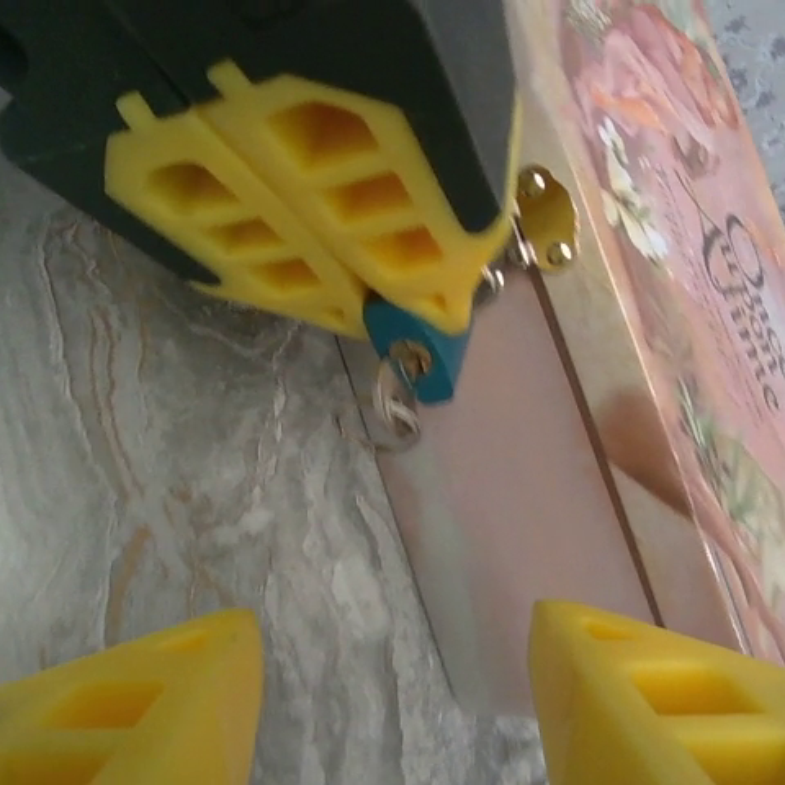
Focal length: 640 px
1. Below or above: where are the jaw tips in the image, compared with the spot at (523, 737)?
above
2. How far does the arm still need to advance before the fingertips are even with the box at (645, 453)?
1.7 in
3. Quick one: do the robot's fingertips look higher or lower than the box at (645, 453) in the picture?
lower
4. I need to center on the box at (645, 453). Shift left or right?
right
